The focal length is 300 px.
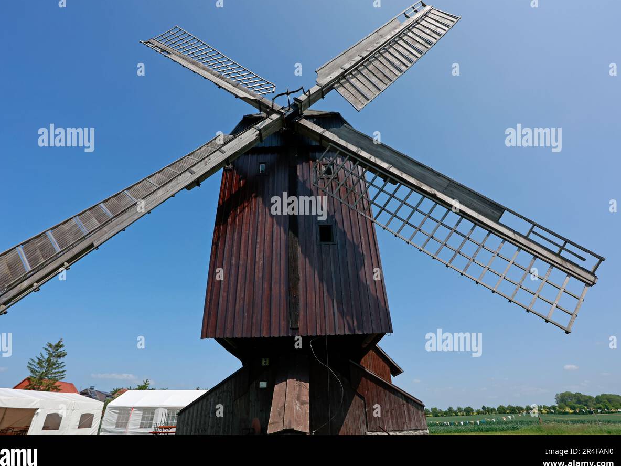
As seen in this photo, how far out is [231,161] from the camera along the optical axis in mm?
9932

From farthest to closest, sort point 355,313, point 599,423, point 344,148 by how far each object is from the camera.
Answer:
point 599,423 > point 344,148 > point 355,313

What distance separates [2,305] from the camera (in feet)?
18.2

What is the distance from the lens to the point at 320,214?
32.4 ft

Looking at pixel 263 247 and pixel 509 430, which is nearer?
pixel 263 247

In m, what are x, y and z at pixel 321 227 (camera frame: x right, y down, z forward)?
(0.36, -0.18, 9.73)

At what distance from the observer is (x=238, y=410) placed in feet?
29.2

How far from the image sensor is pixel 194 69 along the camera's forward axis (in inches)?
460

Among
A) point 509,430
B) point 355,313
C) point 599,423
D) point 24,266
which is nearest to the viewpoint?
point 24,266

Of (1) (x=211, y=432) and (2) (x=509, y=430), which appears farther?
(2) (x=509, y=430)

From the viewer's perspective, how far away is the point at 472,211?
8278 mm

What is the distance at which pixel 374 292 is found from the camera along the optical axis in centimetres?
873

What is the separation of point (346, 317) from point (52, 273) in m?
7.06

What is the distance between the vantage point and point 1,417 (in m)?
15.2

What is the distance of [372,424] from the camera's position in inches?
342

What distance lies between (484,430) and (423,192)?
63.2 ft

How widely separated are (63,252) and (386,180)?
8730 millimetres

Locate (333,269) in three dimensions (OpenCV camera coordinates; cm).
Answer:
(68, 111, 898)

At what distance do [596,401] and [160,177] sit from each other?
1947 inches

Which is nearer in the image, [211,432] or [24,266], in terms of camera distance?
[24,266]

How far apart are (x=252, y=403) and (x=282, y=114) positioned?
378 inches

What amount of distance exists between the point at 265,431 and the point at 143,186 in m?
7.84

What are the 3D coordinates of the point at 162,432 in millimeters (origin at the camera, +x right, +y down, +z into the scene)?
(-10004, 13423, 19765)
